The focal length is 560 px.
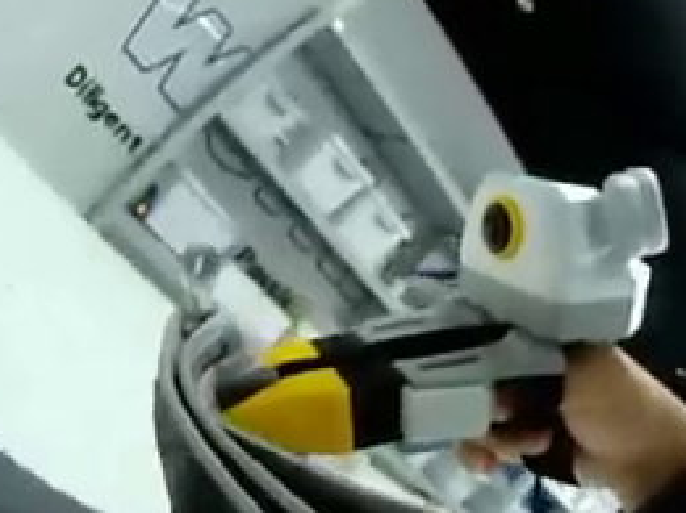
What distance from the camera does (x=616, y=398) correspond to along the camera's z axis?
254 mm

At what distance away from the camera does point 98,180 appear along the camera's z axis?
2.536 meters

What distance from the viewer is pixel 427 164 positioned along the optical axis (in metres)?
2.573

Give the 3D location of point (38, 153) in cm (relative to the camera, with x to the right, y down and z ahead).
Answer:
(-147.2, -54.4, 236.0)

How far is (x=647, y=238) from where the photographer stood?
22.9 centimetres

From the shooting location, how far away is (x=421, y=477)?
3170 millimetres

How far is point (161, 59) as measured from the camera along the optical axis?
2517 mm

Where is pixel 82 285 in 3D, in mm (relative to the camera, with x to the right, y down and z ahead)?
(-348, 22, 686)

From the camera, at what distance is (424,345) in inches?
9.73

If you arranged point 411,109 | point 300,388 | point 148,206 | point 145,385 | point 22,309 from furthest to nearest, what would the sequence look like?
1. point 411,109
2. point 148,206
3. point 145,385
4. point 22,309
5. point 300,388

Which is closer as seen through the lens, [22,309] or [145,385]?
[22,309]

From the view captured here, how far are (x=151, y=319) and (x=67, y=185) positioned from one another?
1968 mm

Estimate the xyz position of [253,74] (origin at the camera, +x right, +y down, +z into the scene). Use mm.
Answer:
(-379, -726, 2144)

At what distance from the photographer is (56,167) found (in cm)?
242.2

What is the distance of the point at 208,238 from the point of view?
2.501 metres

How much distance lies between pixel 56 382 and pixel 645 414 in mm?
419

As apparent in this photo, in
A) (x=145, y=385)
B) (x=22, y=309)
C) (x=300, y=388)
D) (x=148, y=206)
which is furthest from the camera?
(x=148, y=206)

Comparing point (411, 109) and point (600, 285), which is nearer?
point (600, 285)

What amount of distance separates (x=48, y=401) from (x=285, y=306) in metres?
2.769

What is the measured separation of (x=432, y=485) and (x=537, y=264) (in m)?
3.328

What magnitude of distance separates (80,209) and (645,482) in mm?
2726

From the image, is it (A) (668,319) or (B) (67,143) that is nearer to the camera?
(B) (67,143)

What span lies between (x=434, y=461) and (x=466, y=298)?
3.282 metres
